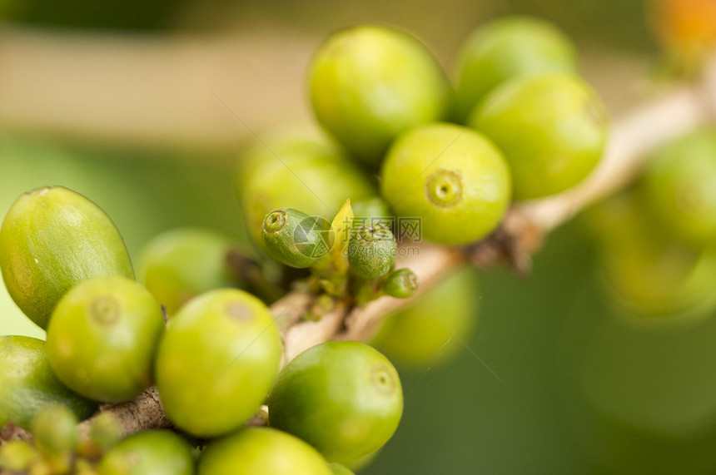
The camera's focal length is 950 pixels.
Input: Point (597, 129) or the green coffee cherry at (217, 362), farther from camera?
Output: Point (597, 129), by depth.
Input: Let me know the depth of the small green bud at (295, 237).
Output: About 3.8 inches from the camera.
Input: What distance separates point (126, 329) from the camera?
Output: Close to 3.6 inches.
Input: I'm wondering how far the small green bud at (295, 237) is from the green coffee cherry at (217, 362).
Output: I get 0.6 inches.
